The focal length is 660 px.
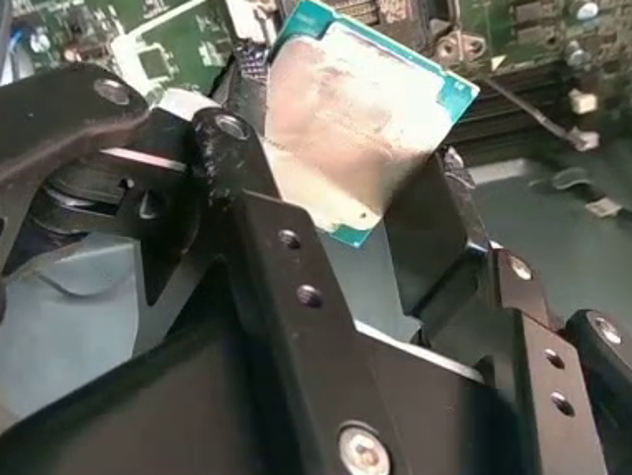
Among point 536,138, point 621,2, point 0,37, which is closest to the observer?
point 0,37

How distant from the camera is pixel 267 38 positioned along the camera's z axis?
26.5 cm

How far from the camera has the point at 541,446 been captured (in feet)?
0.258

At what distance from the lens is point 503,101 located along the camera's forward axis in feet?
0.960

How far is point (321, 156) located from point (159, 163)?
52mm

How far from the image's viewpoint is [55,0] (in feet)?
0.856

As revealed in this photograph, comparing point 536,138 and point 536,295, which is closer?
point 536,295

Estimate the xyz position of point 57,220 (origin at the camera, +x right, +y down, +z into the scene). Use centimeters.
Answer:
(-3.9, -0.2, 9.7)

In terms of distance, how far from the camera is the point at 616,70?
0.284m

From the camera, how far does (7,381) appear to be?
0.291m

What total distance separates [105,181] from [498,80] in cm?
22.6

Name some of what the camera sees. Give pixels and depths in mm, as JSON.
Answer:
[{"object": "pale plate", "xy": [349, 118], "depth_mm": 142}]

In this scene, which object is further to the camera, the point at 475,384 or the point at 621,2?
the point at 621,2

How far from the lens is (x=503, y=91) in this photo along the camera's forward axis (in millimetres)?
288

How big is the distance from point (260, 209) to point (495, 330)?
43 millimetres

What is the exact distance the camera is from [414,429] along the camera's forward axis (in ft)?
0.264

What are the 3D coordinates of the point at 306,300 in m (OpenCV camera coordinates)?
(-0.001, 0.008, 0.082)
